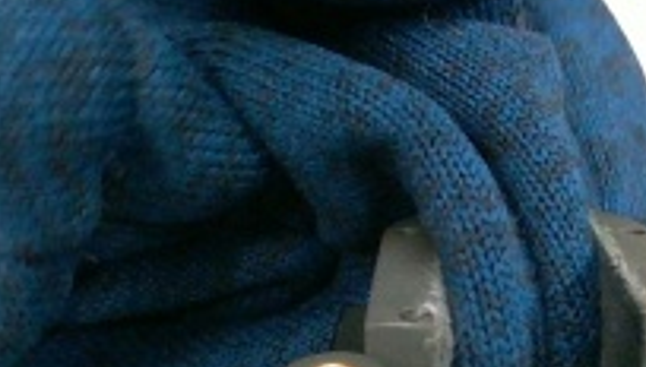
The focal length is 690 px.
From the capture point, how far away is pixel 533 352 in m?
0.085

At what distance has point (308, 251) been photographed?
0.107m

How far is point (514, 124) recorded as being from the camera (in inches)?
3.54

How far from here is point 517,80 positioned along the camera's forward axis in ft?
0.301

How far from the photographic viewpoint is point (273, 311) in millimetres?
111

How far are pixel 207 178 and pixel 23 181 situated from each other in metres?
0.021

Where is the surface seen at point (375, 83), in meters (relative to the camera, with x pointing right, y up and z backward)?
(0.007, 0.013, -0.091)

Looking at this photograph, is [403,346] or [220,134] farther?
[220,134]

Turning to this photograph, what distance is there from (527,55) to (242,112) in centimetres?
4.0

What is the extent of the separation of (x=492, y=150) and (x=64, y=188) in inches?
2.13

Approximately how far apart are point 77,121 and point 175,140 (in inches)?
0.45

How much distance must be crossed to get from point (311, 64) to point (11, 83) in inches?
1.39

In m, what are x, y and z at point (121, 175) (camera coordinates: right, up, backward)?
(-0.026, 0.001, -0.096)

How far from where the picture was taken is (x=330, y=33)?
9.9 cm

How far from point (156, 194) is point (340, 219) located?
2.4 cm

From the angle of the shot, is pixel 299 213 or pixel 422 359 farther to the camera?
pixel 299 213

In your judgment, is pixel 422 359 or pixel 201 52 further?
pixel 201 52

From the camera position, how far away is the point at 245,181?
0.317 feet

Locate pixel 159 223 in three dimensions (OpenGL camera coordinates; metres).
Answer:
(-0.022, -0.006, -0.100)

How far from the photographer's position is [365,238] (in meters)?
0.100

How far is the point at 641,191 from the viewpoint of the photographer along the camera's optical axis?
0.120m
